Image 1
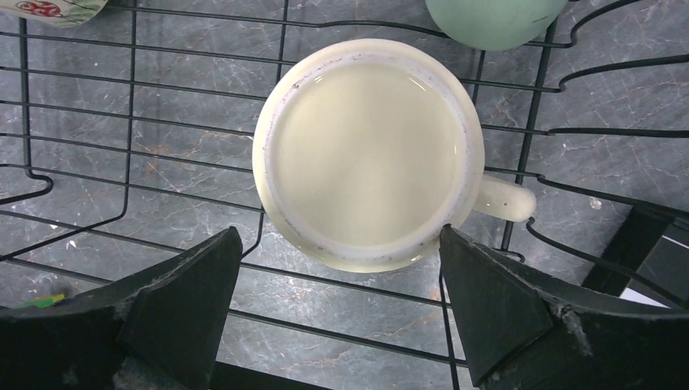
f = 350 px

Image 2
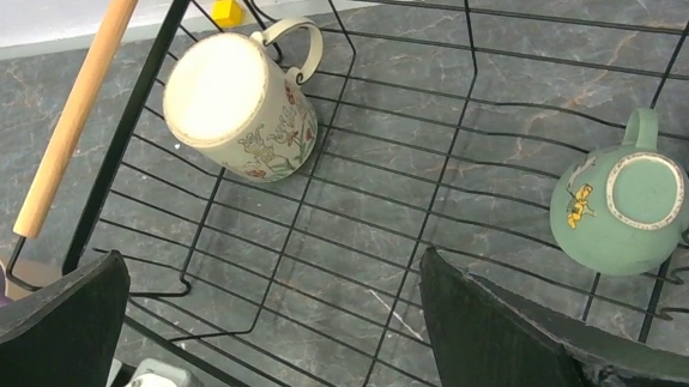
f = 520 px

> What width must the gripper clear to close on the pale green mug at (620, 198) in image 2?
The pale green mug at (620, 198) in image 2 is roughly 8.8 centimetres across.
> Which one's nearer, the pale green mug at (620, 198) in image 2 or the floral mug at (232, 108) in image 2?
Of the two, the pale green mug at (620, 198) in image 2 and the floral mug at (232, 108) in image 2, the one nearest the camera is the pale green mug.
